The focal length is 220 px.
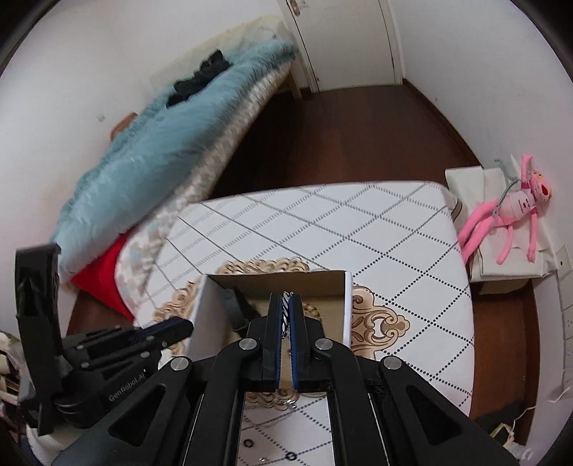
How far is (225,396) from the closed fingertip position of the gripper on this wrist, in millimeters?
81

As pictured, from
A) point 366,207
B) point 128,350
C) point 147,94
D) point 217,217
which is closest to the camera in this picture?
point 128,350

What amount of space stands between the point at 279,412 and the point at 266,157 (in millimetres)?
1334

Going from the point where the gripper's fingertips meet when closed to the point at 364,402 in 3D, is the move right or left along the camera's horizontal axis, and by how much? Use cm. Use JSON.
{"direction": "right", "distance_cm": 2.1}

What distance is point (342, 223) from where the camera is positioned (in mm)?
324

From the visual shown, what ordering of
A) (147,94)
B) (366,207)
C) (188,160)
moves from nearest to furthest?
(366,207), (188,160), (147,94)

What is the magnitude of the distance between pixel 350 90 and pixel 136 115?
6.520 feet

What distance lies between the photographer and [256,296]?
0.288m

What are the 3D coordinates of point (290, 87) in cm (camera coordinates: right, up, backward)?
(5.6, 145.2, -168.6)

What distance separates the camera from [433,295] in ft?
0.729

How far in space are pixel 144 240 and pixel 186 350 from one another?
0.341 meters

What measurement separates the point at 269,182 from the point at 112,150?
1.165m

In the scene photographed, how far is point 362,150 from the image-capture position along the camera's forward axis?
1083 millimetres

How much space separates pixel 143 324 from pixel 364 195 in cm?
46.0

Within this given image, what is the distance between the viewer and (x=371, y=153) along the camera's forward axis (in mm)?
1046

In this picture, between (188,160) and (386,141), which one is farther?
(386,141)

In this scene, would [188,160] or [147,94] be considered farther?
[147,94]

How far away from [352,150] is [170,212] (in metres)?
0.995

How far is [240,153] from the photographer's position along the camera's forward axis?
4.705 ft

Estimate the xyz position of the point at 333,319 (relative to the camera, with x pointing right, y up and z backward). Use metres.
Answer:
(0.058, -0.090, -0.248)

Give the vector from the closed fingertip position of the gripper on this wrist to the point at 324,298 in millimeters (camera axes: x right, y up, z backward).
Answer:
(47, -31, -136)

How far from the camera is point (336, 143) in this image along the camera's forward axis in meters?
1.177

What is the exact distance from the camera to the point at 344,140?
3.865 feet

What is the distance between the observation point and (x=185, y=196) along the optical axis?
532 mm

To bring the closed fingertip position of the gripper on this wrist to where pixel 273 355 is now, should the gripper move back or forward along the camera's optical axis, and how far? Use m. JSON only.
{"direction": "back", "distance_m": 0.055}

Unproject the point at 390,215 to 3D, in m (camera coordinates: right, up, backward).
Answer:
(0.159, 0.042, -0.304)

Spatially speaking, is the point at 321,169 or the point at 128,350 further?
the point at 321,169
